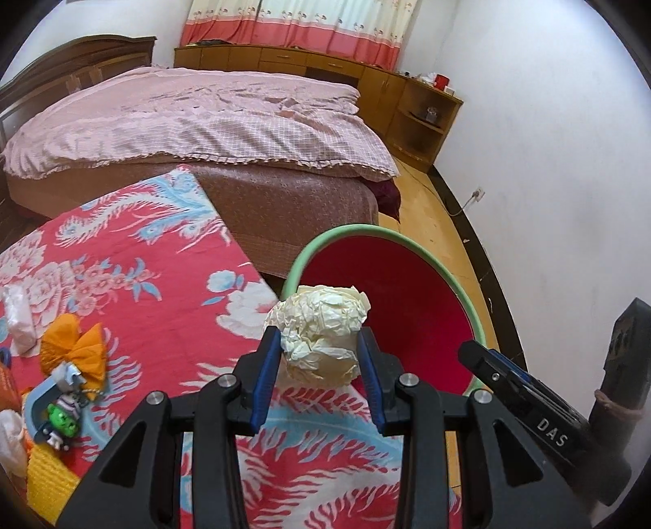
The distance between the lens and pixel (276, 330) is 10.9 cm.
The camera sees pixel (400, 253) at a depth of 32.9 cm.
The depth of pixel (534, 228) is 85.3 cm.
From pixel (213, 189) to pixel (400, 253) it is 44.8 cm.
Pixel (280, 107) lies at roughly 72.8 cm from the camera.
